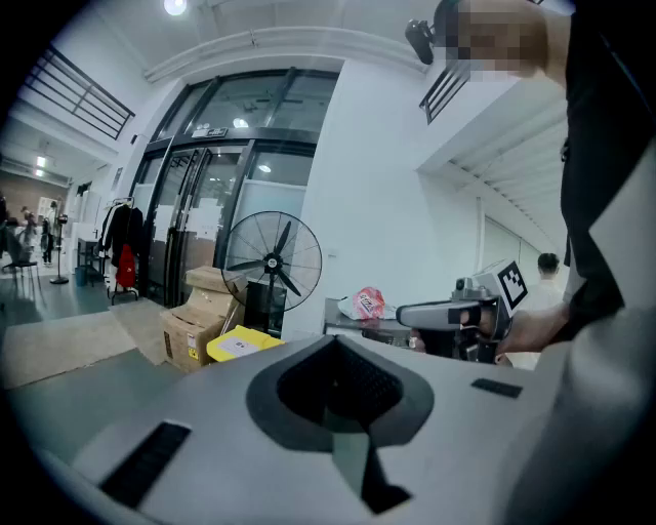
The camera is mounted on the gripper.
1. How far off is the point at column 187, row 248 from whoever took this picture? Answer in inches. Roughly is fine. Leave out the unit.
66
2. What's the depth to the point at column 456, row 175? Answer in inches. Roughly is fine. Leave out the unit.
61
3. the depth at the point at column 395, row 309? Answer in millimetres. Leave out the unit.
1069
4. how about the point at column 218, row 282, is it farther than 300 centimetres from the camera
no
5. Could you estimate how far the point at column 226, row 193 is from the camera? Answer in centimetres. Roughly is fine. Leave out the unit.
172
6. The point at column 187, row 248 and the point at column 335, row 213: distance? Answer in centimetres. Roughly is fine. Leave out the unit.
205
